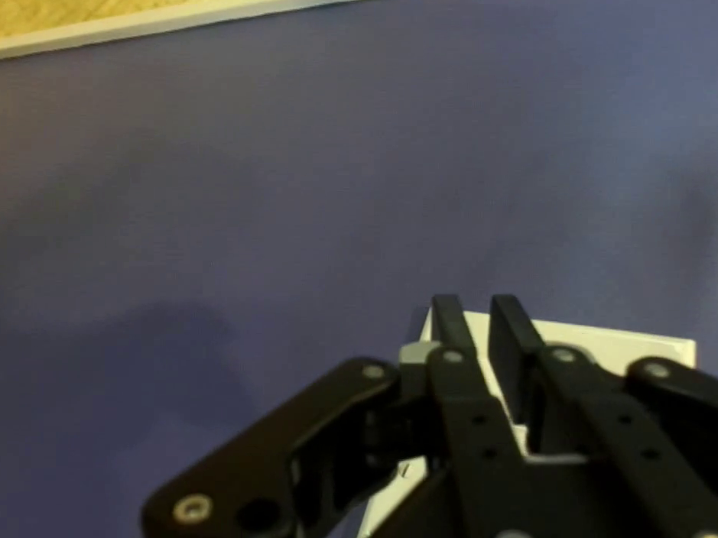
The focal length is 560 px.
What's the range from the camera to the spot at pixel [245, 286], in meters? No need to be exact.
0.34 m

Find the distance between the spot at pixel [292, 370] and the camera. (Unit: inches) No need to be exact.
12 in

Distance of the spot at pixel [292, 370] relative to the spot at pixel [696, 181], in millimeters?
243 mm

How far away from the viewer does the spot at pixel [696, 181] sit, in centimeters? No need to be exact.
30 cm

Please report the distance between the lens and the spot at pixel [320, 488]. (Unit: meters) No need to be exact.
0.10 m

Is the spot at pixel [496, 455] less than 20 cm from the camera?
yes

